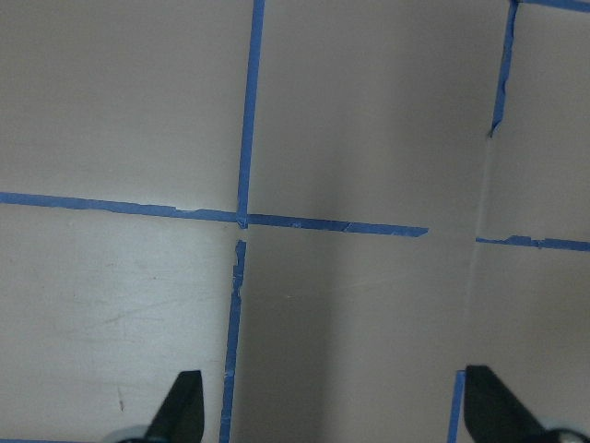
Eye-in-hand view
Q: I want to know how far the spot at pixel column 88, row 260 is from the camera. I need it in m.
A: 0.404 metres.
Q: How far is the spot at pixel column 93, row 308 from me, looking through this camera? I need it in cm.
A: 41.0 centimetres.
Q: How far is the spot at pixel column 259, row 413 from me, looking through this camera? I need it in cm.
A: 43.7 centimetres.
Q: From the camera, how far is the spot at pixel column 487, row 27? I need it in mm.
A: 416 millimetres.
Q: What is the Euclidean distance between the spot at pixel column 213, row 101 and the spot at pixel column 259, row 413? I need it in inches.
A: 12.3 inches.
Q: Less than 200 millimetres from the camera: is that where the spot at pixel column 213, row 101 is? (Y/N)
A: N.
